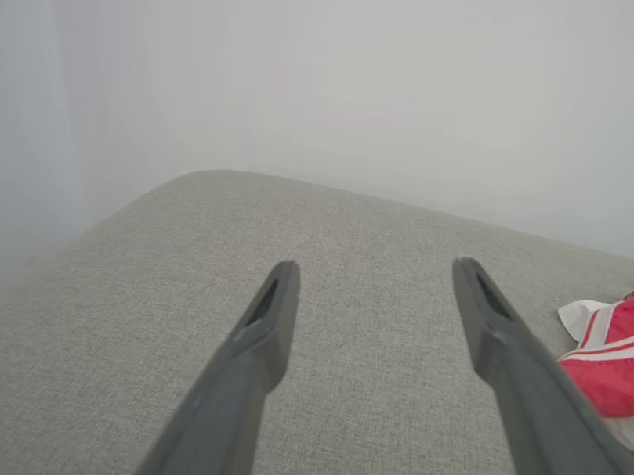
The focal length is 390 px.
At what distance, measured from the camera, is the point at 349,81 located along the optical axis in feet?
1.878

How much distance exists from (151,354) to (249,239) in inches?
5.53

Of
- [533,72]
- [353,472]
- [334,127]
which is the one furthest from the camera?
[334,127]

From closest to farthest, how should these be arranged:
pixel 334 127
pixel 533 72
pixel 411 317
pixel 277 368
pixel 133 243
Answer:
1. pixel 277 368
2. pixel 411 317
3. pixel 133 243
4. pixel 533 72
5. pixel 334 127

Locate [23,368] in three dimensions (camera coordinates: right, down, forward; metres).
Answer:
(-0.175, 0.078, 0.258)

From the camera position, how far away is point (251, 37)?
22.61 inches

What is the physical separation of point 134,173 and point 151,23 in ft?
0.866

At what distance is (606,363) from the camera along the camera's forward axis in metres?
0.222

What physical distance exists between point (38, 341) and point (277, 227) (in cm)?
20.4

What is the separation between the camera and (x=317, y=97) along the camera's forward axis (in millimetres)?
596

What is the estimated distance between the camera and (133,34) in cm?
61.5

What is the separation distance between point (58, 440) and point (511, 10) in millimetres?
628

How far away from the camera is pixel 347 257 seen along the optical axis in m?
0.364

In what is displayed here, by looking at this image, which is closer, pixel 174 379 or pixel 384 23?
pixel 174 379

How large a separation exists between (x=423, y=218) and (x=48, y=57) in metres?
0.654

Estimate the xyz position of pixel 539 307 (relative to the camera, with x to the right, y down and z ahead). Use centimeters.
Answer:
(19.3, 6.2, 31.5)

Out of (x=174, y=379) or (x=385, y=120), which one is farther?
(x=385, y=120)

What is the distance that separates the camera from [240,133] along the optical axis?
0.658m

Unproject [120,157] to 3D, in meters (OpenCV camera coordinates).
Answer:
(-0.345, -0.143, 0.734)

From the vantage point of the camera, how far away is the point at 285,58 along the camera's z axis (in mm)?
578

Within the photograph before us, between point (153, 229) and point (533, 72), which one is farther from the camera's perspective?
point (533, 72)

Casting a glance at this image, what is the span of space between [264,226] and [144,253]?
107 millimetres

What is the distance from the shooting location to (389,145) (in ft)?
1.996
